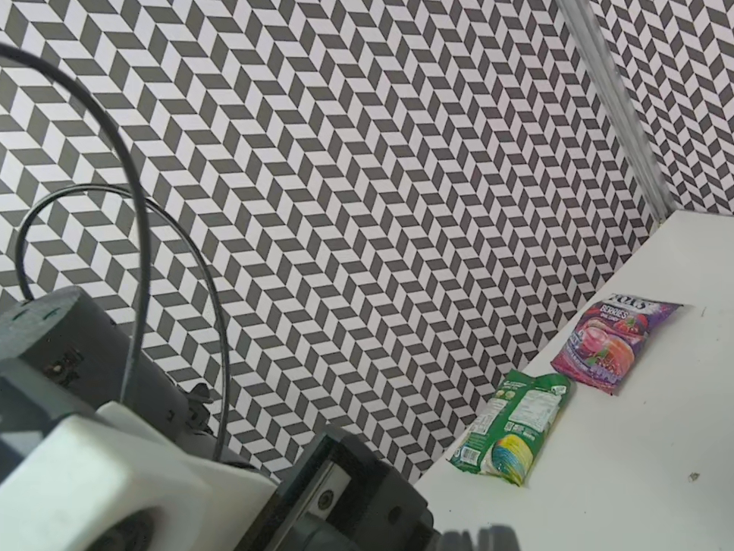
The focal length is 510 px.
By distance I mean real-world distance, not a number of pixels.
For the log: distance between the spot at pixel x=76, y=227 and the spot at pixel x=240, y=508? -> 21.3 in
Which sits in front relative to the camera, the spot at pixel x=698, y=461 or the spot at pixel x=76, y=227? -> the spot at pixel x=698, y=461
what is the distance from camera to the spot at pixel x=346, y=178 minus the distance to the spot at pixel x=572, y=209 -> -4.2 in
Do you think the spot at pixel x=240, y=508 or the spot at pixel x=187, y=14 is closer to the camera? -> the spot at pixel x=240, y=508
